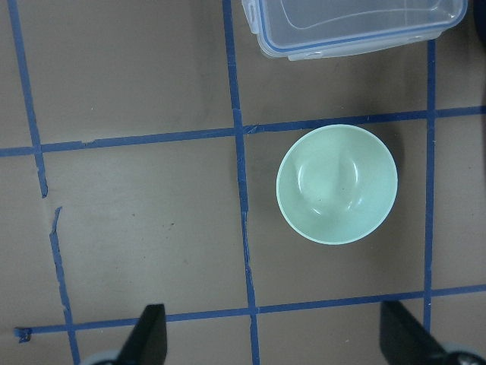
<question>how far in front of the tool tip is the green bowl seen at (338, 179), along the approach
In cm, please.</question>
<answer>28.5</answer>
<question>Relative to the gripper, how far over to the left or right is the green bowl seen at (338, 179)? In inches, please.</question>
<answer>right: 4.1</answer>
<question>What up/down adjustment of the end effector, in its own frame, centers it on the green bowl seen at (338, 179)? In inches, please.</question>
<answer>up: 1.2</answer>
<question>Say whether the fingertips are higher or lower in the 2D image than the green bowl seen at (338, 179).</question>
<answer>lower</answer>
